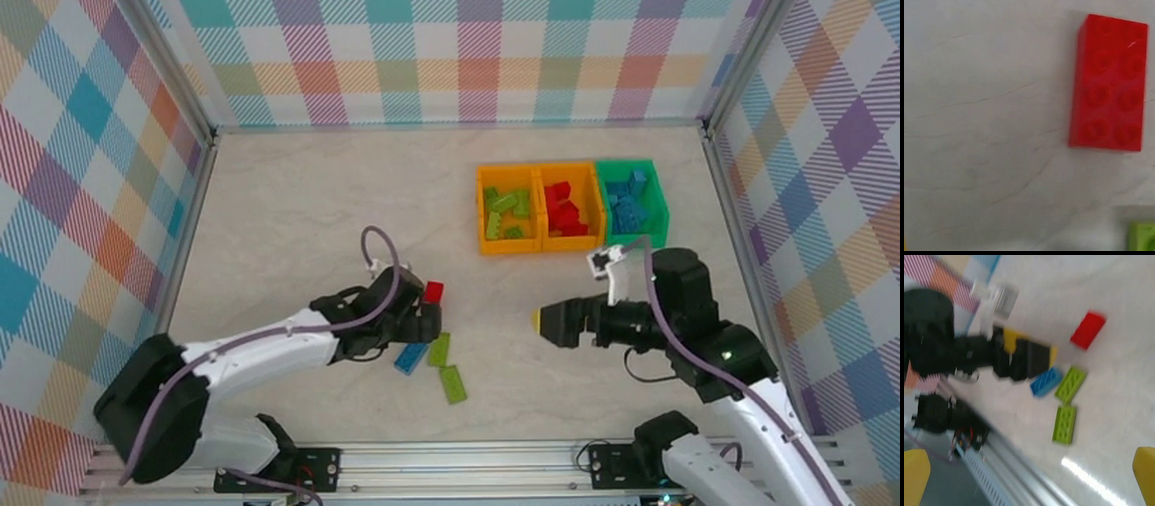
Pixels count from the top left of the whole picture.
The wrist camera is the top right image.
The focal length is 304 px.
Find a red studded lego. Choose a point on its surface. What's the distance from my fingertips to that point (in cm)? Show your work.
Where the fingertips would meet: pixel (1052, 245), depth ~ 9.3 cm
Red studded lego: pixel (1108, 93), depth ~ 14.1 cm
Ahead = object depth - fingertip depth = 14.1 - 9.3 = 4.8 cm
Right of the fingertips ~ 2.6 cm
Down from the fingertips ~ -5.3 cm
Total distance = sqrt(ahead**2 + right**2 + down**2) = sqrt(4.8**2 + 2.6**2 + (-5.3)**2) = 7.6 cm
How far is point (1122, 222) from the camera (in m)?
0.155
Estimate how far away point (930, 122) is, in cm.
14.4
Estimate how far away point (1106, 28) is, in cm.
14.3
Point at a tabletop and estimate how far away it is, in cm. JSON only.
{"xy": [946, 61], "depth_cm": 14.8}
